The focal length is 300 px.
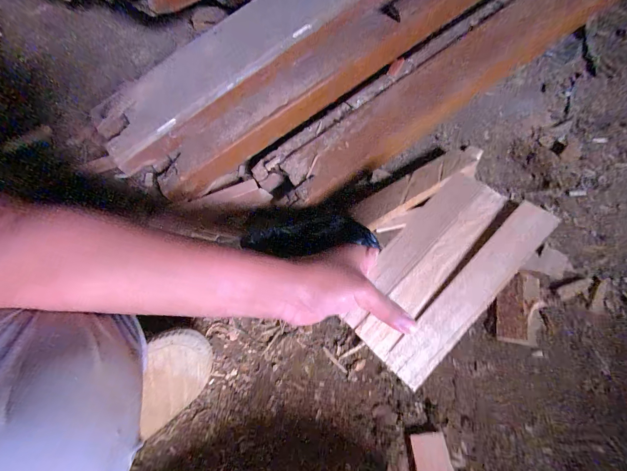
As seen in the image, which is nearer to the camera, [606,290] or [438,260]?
[438,260]

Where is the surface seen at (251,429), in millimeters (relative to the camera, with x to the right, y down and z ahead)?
(-75, 233, 355)

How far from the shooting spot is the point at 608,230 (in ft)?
1.53

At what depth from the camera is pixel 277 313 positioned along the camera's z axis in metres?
0.28

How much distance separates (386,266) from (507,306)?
213 millimetres

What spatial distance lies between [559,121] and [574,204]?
0.669ft

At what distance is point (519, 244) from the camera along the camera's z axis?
0.972ft

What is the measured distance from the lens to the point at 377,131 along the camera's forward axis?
1.601 feet

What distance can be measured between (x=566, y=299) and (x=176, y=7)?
1.06 meters

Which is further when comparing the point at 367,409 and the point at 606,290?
the point at 606,290

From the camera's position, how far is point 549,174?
0.53 metres

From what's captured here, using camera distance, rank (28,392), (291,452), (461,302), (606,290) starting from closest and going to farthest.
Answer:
(28,392)
(461,302)
(291,452)
(606,290)

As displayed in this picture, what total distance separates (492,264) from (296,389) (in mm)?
272

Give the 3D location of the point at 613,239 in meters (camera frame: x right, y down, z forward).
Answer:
(0.466, 0.007, 0.460)

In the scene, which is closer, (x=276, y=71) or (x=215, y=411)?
(x=215, y=411)

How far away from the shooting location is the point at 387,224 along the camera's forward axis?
0.49 metres

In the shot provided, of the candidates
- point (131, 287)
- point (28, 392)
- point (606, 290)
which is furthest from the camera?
point (606, 290)

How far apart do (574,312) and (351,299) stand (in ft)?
1.17

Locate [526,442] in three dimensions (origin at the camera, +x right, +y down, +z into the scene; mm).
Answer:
(242, 236, 337)

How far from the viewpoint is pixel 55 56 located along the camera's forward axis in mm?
914

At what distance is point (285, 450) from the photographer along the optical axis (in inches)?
13.56

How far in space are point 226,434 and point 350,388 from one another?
159mm

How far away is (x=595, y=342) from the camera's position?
39.1cm
